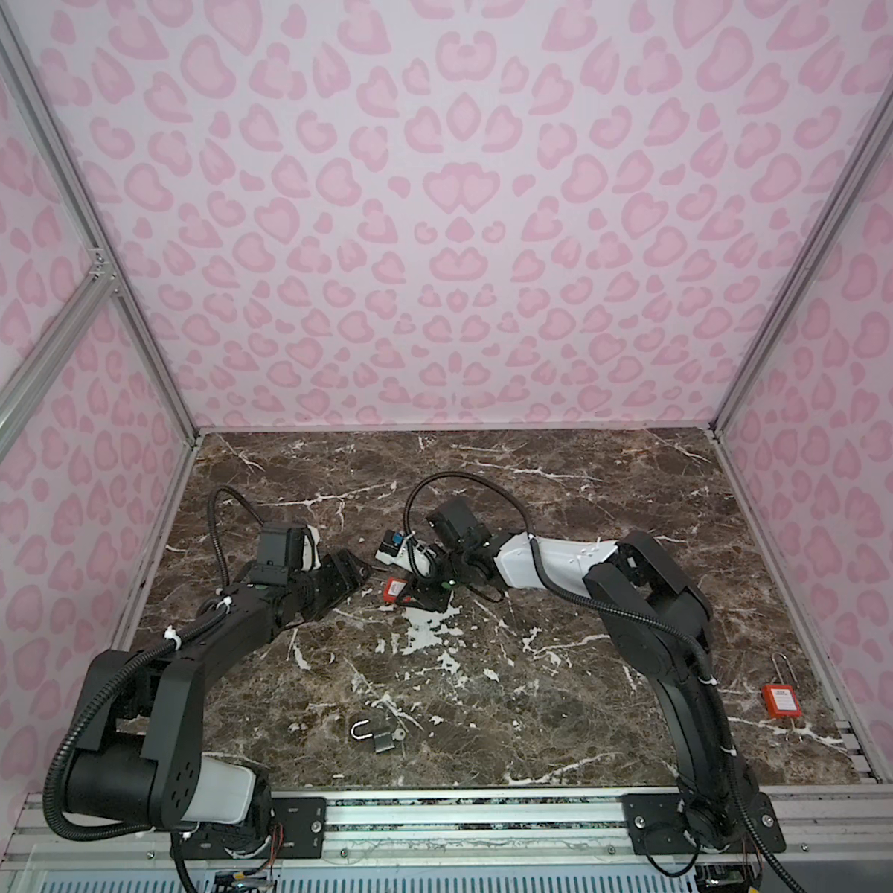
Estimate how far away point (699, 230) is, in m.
0.934
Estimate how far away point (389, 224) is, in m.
0.932
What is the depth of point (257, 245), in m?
0.951
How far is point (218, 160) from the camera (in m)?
0.851
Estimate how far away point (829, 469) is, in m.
0.957
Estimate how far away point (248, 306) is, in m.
1.038
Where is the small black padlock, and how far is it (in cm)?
(383, 742), 81.1 cm
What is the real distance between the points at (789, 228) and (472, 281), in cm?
53.2
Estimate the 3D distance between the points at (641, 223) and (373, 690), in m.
0.878
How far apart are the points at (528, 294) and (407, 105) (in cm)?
37.1
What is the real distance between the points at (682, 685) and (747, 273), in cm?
77.5
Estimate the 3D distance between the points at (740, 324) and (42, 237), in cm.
119.5
